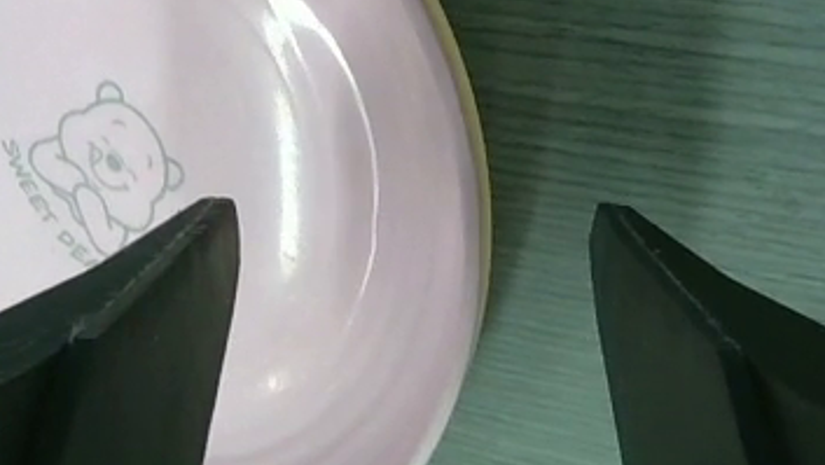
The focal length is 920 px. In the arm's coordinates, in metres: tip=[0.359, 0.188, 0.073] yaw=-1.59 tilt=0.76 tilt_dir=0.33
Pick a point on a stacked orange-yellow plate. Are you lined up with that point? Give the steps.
Stacked orange-yellow plate: pixel (480, 216)
Going straight down, the gripper lands at: (452, 186)
Gap right in the image ~ 0.005 m
Gap up in the image ~ -0.005 m
Image right, in the arm's axes = (cos(yaw), sin(yaw)) = (cos(-1.59), sin(-1.59)) = (-0.019, -1.000)
Image up, in the arm's axes = (-sin(yaw), cos(yaw)) = (1.000, -0.019)
Move = gap right * image right + gap up * image up = 0.005 * (-0.019, -1.000) + (-0.005) * (1.000, -0.019) = (-0.005, -0.005) m
Target = tip + move = (0.359, 0.188) + (-0.005, -0.005) = (0.354, 0.183) m
Length of the move = sqrt((-0.005)**2 + (-0.005)**2) = 0.007 m
Lined up (within 0.02 m)? 0.007 < 0.02, so yes
